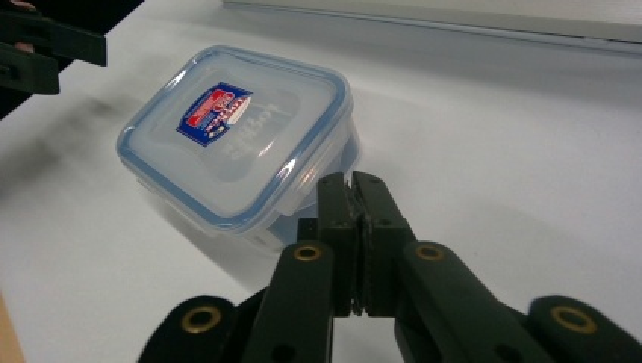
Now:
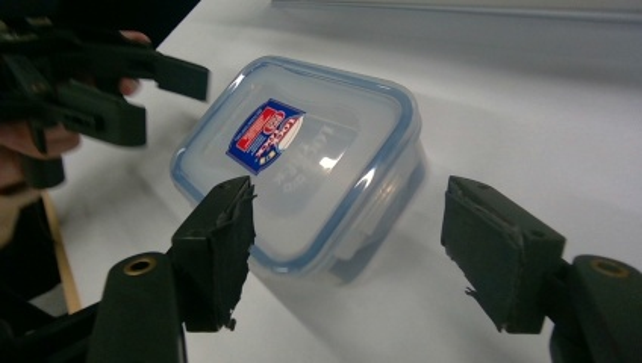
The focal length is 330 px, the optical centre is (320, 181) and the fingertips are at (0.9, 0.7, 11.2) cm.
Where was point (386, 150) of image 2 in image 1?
[322, 122]
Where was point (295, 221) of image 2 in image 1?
[240, 184]
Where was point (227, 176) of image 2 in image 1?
[177, 149]
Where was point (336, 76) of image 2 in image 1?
[282, 63]
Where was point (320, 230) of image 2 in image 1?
[262, 190]
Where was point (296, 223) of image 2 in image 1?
[240, 185]
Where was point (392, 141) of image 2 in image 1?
[327, 115]
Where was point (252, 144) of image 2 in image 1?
[202, 121]
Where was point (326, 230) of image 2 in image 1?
[267, 190]
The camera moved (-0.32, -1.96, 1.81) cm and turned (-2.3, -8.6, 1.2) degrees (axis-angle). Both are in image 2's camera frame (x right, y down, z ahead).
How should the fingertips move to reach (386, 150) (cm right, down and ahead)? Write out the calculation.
Same point in image 1: (322, 122)
Lens distortion: small
With the camera's turn undone = (322, 122) rotated by (2.3, 8.6, -1.2) degrees = (371, 107)
Parallax in y = 107 - 150 = -43 px
Pixels from centre = 107 - 181 = -74 px
Depth = (focal length * move down - pixels from centre * move ahead) / parallax = (330 * (-1.96) - (-74) * 1.81) / (-43) = (-646.8 - (-133.94)) / (-43) = -512.86 / (-43) = 11.9 cm
Right of the camera = (x - centre x) * depth / focal length = (386 - 320) * 11.9 / 330 = 2.4 cm
Down from the camera = (y - centre y) * depth / focal length = (150 - 181) * 11.9 / 330 = -1.1 cm
From the fingertips = (right, down, depth) - fingertips = (2.4, -1.1, 11.9) - (0.9, 0.7, 11.2) = (1.5, -1.8, 0.7) cm
Between the fingers? maybe
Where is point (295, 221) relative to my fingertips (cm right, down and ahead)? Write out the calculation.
Same point in image 1: (240, 184)
Lens distortion: small
With the camera's turn undone = (240, 184) rotated by (2.3, 8.6, -1.2) degrees = (291, 172)
Parallax in y = 172 - 221 = -49 px
Pixels from centre = 172 - 181 = -9 px
Depth = (focal length * move down - pixels from centre * move ahead) / parallax = (330 * (-1.96) - (-9) * 1.81) / (-49) = (-646.8 - (-16.29)) / (-49) = -630.51 / (-49) = 12.9 cm
Right of the camera = (x - centre x) * depth / focal length = (295 - 320) * 12.9 / 330 = -1.0 cm
Down from the camera = (y - centre y) * depth / focal length = (221 - 181) * 12.9 / 330 = 1.6 cm
From the fingertips = (right, down, depth) - fingertips = (-1.0, 1.6, 12.9) - (0.9, 0.7, 11.2) = (-1.9, 0.9, 1.7) cm
Between the fingers? maybe
